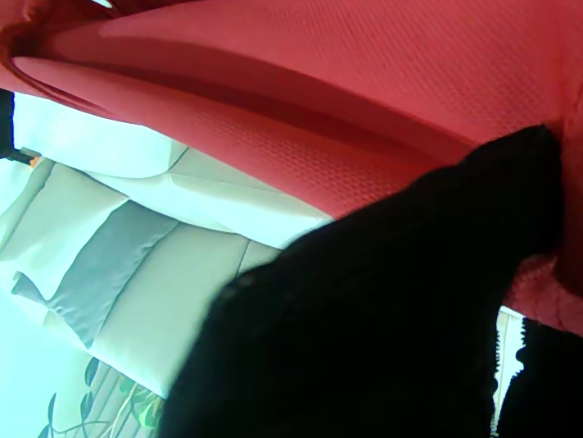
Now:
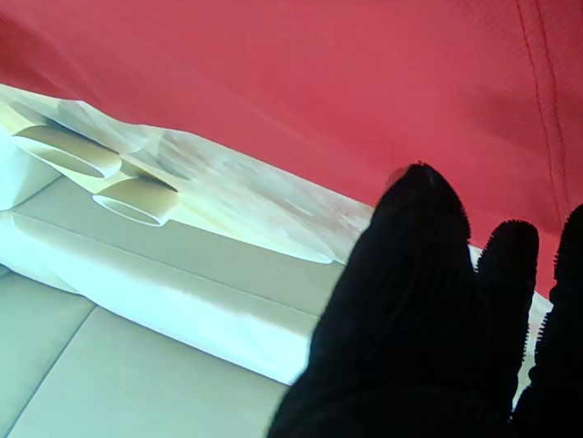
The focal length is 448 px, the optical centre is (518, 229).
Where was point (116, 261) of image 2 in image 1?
[255, 198]
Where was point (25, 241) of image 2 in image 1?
[184, 194]
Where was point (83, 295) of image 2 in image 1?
[238, 233]
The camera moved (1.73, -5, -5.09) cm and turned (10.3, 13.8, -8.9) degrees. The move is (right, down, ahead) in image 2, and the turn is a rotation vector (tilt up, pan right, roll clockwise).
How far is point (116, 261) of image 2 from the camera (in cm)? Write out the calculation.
In image 1: (255, 198)
Lens distortion: small
With the camera's turn undone = (255, 198) rotated by (-10.3, -13.8, 8.9) degrees = (88, 223)
Parallax in y = 223 - 261 = -38 px
Pixels from centre = 223 - 229 = -6 px
Depth = (focal length * move down - pixels from centre * move ahead) / parallax = (448 * (-5) - (-6) * (-5.09)) / (-38) = (-2240 - 30.54) / (-38) = -2270.54 / (-38) = 59.8 cm
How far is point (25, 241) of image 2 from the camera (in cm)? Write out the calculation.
In image 1: (184, 194)
Lens distortion: too large to triangulate
Depth by eye ≈ 58.9 cm
